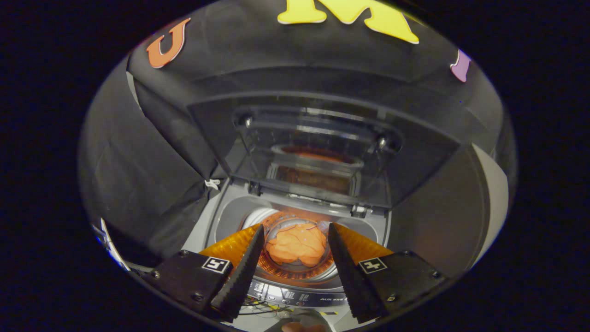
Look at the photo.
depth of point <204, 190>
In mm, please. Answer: About 1006 millimeters
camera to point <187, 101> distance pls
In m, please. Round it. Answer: About 0.46 meters
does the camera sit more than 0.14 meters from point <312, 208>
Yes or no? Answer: Yes
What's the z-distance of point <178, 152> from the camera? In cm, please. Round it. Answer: About 67 centimeters
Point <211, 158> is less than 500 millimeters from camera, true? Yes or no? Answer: No
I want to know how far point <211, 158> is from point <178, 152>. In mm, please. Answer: About 255 millimeters
